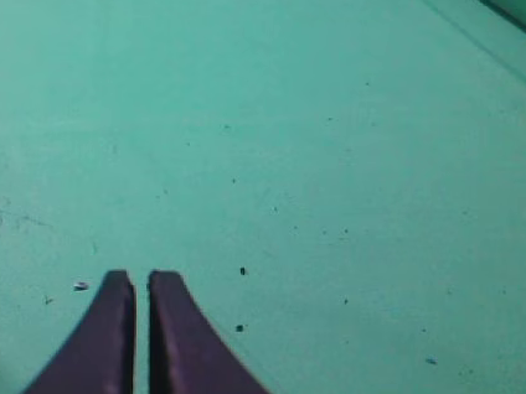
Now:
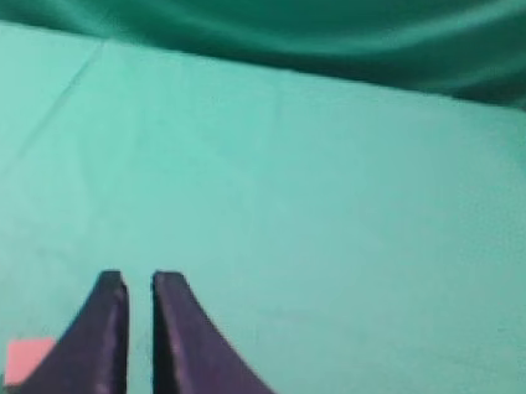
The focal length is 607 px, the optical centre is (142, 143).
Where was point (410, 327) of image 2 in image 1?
[281, 93]
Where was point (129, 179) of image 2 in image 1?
out of view
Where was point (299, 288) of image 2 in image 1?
[158, 90]
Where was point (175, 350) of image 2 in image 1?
on the gripper
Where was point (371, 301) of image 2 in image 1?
[237, 83]
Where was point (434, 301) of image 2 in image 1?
[301, 68]
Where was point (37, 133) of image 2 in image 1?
out of view
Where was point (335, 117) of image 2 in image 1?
out of view
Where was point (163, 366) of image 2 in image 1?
on the gripper
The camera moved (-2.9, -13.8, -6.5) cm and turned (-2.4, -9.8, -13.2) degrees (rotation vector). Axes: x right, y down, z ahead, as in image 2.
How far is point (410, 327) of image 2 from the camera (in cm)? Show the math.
In image 1: (281, 93)
Lens distortion: small
Without the rotation = (281, 93) rotated by (2.4, 9.8, 13.2) degrees = (407, 111)
Shift in y = 111 - 327 = -216 px
Pixels from centre = 111 - 143 = -32 px
Depth = (focal length × move down - pixels from centre × move ahead) / shift = (607 × (-13.8) - (-32) × (-6.5)) / (-216) = (-8376.6 - 208) / (-216) = -8584.6 / (-216) = 39.7 cm
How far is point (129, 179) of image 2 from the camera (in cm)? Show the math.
In image 1: out of view, so can't triangulate
Estimated depth ≈ 51.0 cm
